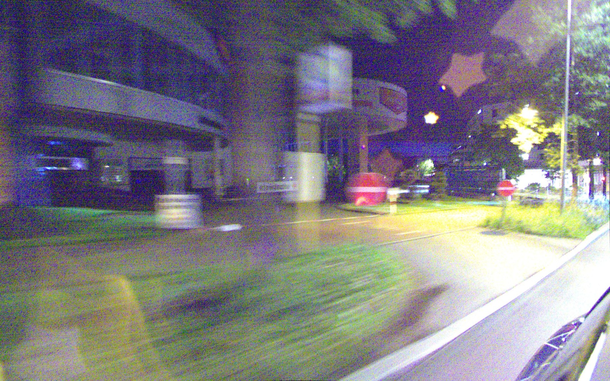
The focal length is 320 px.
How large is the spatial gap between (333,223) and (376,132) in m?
57.6

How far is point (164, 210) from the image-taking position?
8.11 metres

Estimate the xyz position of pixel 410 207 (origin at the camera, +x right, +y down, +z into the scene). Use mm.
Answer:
(5766, 1036, 16636)

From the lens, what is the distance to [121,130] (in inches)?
1026

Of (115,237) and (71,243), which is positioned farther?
(115,237)

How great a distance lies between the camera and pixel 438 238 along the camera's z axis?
8.43m

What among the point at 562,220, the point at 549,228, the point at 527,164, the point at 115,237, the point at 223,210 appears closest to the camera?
the point at 115,237

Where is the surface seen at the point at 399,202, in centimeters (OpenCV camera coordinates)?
(648, 96, 2076)

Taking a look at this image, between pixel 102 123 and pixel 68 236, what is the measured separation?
19104 mm

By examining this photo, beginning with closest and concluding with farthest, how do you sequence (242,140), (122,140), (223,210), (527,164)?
(223,210) < (122,140) < (242,140) < (527,164)

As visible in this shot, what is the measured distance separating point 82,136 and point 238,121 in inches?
852

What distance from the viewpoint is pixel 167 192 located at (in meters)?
8.47

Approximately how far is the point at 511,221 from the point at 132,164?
35482 mm

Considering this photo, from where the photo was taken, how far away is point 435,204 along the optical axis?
19.6 meters

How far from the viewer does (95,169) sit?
3236cm

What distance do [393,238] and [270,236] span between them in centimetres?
310

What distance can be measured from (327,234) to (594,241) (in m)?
7.68

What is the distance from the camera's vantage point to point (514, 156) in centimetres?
6367

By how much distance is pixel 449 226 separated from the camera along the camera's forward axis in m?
10.4

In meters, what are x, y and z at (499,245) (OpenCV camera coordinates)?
(4.93, 1.41, 7.82)

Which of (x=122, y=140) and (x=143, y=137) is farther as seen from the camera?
(x=122, y=140)

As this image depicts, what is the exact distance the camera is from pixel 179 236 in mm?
7291

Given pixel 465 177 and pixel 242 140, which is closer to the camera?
pixel 465 177
